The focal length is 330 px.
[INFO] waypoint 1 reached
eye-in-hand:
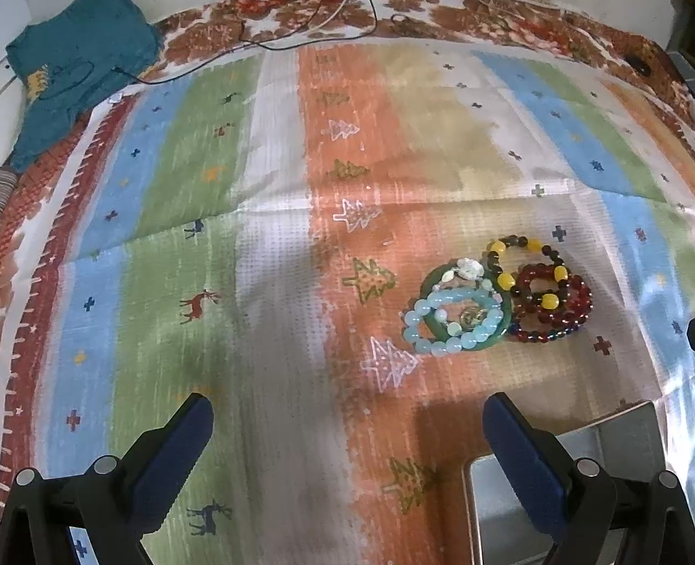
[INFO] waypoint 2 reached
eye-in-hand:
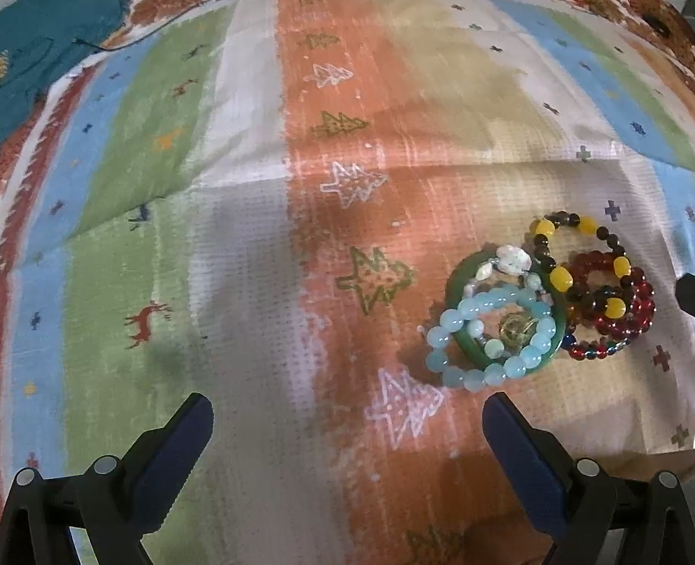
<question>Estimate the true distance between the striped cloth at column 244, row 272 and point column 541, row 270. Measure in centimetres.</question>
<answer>Best guess: 17.3 cm.</answer>
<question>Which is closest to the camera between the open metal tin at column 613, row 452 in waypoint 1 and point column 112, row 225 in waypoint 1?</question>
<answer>The open metal tin at column 613, row 452 in waypoint 1, it seems.</answer>
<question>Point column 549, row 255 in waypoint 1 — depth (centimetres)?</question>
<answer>Approximately 25.9 cm.</answer>
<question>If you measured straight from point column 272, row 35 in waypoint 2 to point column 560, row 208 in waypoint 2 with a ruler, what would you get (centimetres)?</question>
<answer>They're about 33.1 cm apart.</answer>
